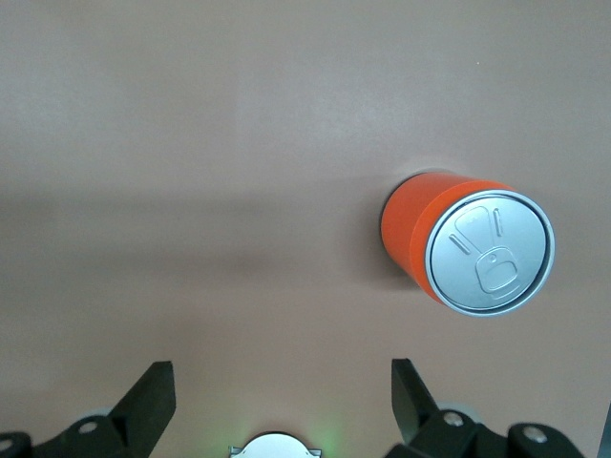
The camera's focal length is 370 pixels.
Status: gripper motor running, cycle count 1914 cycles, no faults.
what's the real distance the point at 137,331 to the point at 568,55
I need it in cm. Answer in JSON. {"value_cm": 88.4}
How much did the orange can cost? Can't tell from the photo.
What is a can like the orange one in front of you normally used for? It is normally used to hold a drink.
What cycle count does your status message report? 1914 cycles
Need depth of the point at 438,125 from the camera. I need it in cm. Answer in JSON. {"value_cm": 61.6}
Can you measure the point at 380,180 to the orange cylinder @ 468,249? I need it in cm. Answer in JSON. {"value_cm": 22.6}
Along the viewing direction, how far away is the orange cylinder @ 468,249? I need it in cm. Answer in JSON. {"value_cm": 44.9}
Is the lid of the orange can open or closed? The can's lid is closed.
